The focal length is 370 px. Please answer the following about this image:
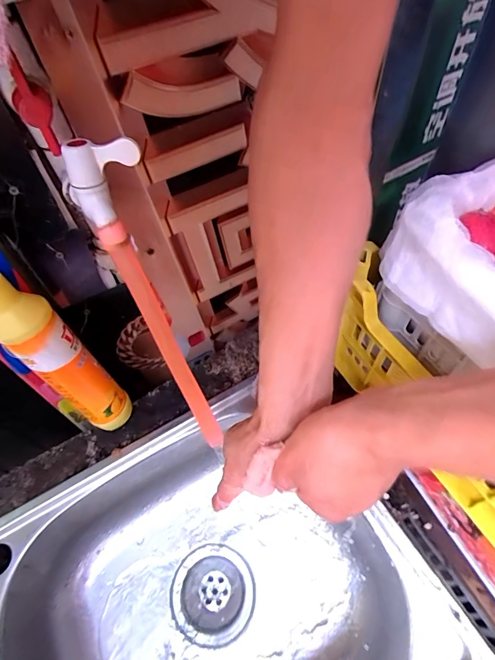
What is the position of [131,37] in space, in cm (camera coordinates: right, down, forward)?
(-9.5, -24.1, 30.4)

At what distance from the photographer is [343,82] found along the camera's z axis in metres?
0.24

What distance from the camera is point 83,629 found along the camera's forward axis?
0.46 metres

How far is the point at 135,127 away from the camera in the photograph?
34.5 cm

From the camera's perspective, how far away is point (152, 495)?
0.52 metres

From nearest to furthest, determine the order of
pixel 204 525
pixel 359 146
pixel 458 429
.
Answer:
pixel 458 429
pixel 359 146
pixel 204 525

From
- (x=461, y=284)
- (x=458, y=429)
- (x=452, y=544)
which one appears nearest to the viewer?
(x=458, y=429)

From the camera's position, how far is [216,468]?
21.40 inches

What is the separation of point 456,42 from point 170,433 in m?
0.72

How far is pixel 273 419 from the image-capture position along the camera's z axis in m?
0.29

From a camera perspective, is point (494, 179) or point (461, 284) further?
point (494, 179)

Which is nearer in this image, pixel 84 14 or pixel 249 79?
pixel 84 14

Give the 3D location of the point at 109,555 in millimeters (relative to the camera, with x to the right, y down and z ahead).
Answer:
(-186, 305, 498)

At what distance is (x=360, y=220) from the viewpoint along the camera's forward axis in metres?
0.28

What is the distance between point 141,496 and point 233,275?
13.15 inches

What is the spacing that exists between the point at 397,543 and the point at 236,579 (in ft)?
0.78

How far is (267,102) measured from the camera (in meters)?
0.25

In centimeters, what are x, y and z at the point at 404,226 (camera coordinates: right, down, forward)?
(11.4, -7.5, 26.9)

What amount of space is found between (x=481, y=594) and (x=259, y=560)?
0.850 feet

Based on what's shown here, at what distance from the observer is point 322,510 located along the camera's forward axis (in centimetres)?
24.5

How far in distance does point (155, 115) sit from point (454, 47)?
1.737 ft

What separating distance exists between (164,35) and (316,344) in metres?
0.29

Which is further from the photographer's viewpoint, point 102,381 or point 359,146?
point 102,381
